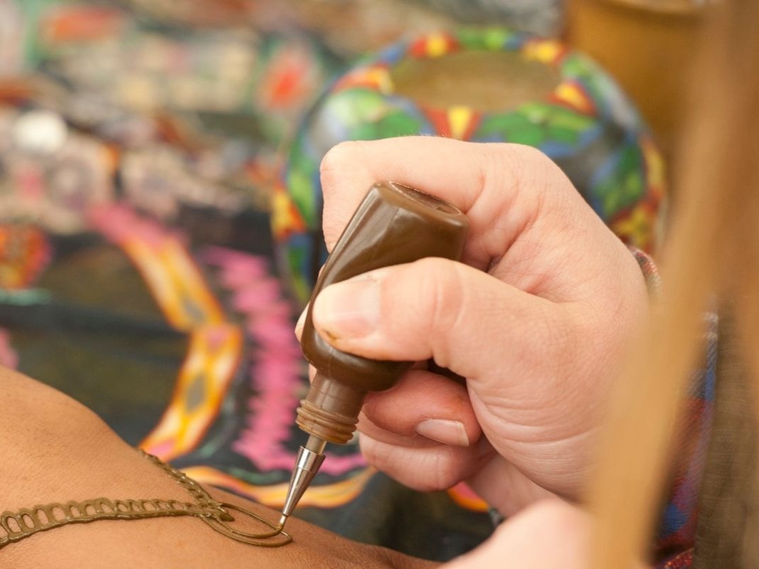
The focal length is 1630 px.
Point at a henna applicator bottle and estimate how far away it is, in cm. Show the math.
Location: (351, 257)
Opposite edges: (280, 528), (414, 189)
Apparent span = sqrt((414 - 280)^2 + (528 - 189)^2) = 365 px
True span: about 9.5 cm
Depth = focal length * true span / apparent span = 1630 * 9.5 / 365 = 42.4 cm
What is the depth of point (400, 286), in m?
0.41
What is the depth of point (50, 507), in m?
0.44
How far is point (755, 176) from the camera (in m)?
0.33
